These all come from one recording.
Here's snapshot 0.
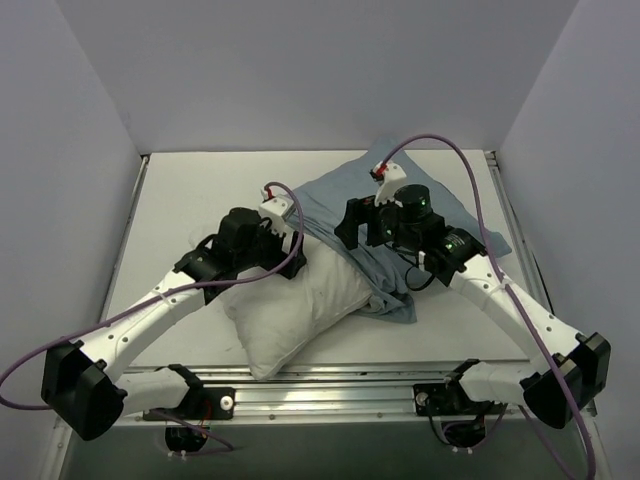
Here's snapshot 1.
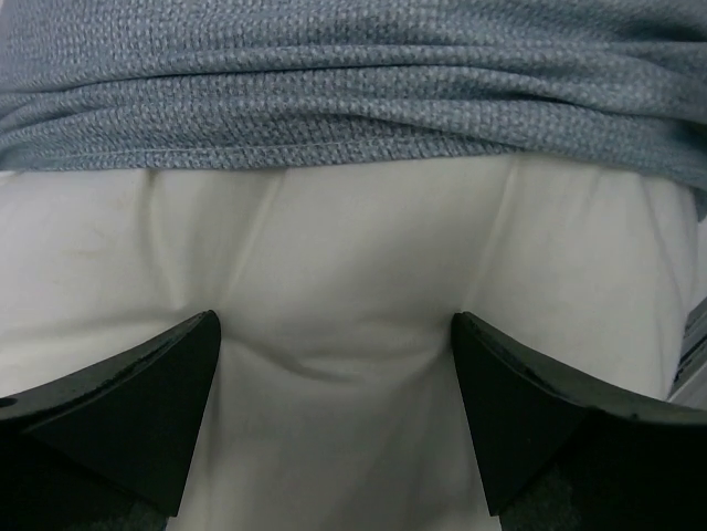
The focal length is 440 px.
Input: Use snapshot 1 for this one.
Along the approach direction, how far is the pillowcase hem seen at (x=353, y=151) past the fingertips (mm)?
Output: 37
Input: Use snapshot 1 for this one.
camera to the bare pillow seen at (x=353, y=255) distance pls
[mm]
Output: 141
